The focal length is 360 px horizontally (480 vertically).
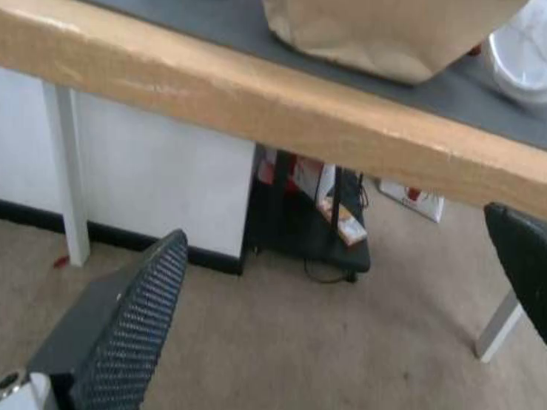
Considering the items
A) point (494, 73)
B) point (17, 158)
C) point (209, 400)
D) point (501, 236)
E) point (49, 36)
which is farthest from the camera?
point (17, 158)

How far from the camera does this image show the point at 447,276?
132.5 cm

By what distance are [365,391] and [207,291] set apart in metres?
0.479

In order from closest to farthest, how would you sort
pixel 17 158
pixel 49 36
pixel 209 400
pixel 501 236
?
pixel 501 236
pixel 49 36
pixel 209 400
pixel 17 158

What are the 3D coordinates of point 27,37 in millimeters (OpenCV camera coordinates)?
(-112, -58, 173)

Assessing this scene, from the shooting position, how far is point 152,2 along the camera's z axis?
217mm

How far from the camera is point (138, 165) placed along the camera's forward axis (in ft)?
3.180

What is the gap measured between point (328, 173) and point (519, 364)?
0.781 metres

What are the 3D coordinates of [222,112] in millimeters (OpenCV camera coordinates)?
(-24, -34, 178)

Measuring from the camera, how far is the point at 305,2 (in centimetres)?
18.7

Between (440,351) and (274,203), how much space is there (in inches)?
24.50

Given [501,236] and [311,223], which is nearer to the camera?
[501,236]

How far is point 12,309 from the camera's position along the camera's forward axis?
2.965ft

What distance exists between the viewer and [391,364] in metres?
1.013

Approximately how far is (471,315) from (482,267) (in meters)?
0.275

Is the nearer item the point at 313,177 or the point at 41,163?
the point at 41,163

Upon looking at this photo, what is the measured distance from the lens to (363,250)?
1199mm

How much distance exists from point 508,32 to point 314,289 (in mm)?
946

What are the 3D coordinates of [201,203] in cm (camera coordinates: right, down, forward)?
(-19.3, -0.3, 101.4)

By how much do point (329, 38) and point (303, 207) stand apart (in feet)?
3.567

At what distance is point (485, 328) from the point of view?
3.552 feet

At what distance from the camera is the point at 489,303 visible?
4.166ft
